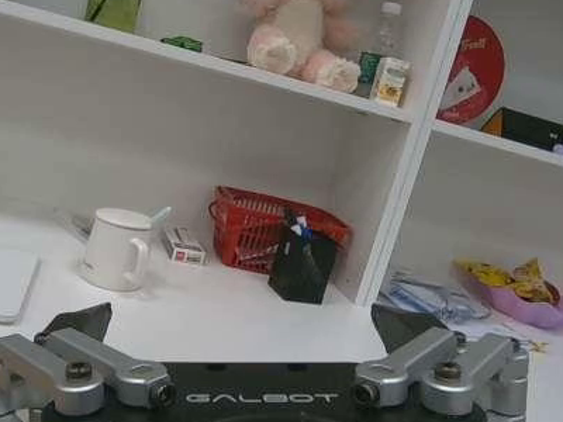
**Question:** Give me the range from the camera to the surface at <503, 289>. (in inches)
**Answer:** 47.8 in

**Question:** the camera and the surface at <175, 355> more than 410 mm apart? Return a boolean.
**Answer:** true

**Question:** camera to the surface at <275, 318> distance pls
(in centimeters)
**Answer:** 82.8 cm

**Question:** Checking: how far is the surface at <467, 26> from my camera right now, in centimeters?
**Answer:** 110.0 cm

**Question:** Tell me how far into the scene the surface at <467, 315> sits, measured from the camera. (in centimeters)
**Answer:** 106.2 cm

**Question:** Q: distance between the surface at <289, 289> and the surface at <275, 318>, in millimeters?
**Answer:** 89 mm

